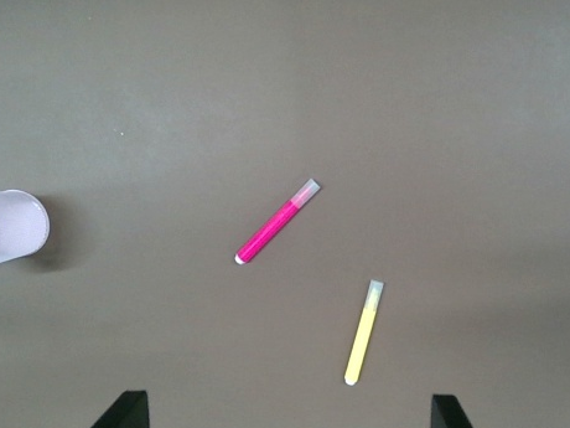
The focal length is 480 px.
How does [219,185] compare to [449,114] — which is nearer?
[449,114]

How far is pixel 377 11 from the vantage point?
0.55 metres

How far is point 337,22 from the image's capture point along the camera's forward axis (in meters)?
0.55

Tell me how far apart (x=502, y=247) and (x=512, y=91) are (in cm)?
18.2

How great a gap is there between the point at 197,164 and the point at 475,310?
0.38 m

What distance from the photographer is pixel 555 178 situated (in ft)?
1.75

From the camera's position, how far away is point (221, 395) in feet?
1.98

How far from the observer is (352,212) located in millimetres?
567

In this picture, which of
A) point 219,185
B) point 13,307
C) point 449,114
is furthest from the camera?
point 13,307

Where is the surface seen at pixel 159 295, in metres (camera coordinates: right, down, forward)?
(-0.154, 0.101, 0.602)

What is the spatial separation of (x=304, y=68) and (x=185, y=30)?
0.14m

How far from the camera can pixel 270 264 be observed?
1.913 feet

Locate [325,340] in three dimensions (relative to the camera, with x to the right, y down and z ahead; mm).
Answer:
(50, 155, 582)

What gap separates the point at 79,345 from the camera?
61.9 centimetres

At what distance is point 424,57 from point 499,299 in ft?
0.98

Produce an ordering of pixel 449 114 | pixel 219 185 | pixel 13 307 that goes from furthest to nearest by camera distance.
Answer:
pixel 13 307, pixel 219 185, pixel 449 114

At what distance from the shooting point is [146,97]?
1.921 feet

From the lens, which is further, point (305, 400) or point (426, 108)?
point (305, 400)

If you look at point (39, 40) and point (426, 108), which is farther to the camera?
point (39, 40)

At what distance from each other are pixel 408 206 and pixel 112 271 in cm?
36.9

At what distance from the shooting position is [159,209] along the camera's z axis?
1.949ft

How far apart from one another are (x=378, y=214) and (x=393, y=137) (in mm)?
91

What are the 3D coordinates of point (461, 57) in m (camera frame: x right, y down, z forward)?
(0.202, -0.179, 0.538)
